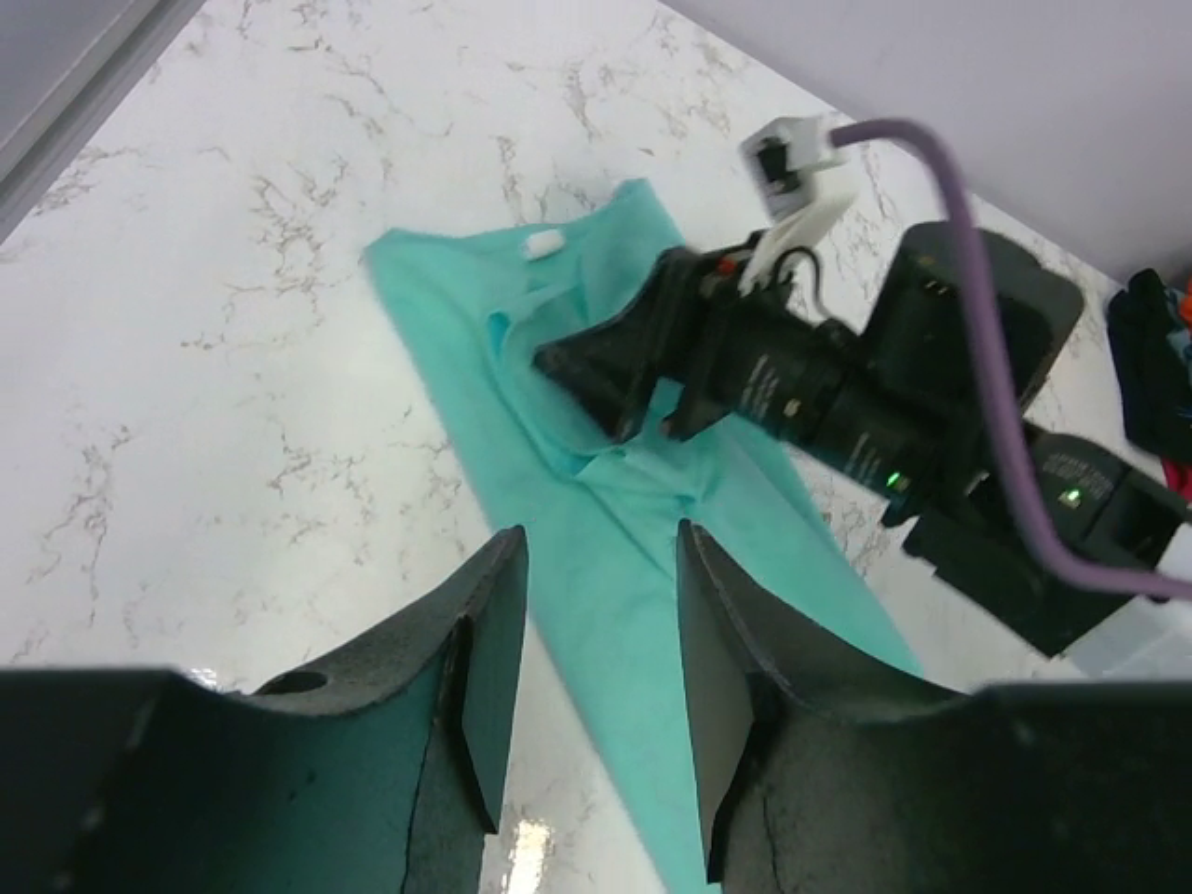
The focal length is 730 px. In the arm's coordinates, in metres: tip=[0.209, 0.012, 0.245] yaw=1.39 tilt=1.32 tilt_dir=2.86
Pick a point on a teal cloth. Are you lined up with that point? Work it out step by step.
Teal cloth: at (598, 503)
Spot straight below the gripper: (412, 675)
Gap right in the picture ≈ 0.095 m
Gap up in the picture ≈ 0.100 m
Picture right, in the arm's axes = (cos(yaw), sin(yaw)) = (cos(1.39), sin(1.39)) = (0.180, 0.984)
Picture up, in the arm's axes = (-sin(yaw), cos(yaw)) = (-0.984, 0.180)
Move = gap right · picture right + gap up · picture up = 0.095 · (0.180, 0.984) + 0.100 · (-0.984, 0.180) = (-0.081, 0.111) m
New position = tip + move = (0.209, 0.012) + (-0.081, 0.111) = (0.128, 0.123) m
Length of the move = √((-0.081)² + 0.111²) = 0.137 m
Lined up (within 0.02 m)? 0.137 ≥ 0.02, so no
